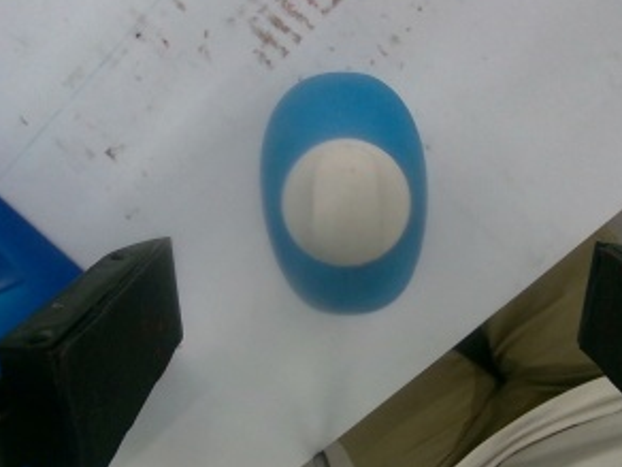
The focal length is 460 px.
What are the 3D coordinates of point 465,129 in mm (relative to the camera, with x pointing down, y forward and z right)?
(-69, 302, 103)

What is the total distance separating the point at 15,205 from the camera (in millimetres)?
324

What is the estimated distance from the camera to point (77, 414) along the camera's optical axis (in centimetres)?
6.6

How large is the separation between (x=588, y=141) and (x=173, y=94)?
277mm

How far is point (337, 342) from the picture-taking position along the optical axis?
1.114ft

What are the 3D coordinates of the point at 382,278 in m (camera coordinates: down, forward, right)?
(0.014, 0.141, 0.022)

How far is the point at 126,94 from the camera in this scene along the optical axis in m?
0.304

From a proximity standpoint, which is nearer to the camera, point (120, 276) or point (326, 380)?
point (120, 276)

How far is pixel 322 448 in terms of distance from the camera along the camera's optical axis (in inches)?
14.28

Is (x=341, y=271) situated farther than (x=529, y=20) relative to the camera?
No

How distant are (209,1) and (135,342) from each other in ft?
0.868

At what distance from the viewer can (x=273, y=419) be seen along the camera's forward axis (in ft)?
1.172

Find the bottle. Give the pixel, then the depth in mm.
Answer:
[346,199], 108 mm

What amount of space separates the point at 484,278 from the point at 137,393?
286 millimetres

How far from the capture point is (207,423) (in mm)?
360

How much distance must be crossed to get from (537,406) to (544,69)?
32.8 centimetres

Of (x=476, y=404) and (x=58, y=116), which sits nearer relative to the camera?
(x=58, y=116)

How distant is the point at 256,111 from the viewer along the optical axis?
0.303 m
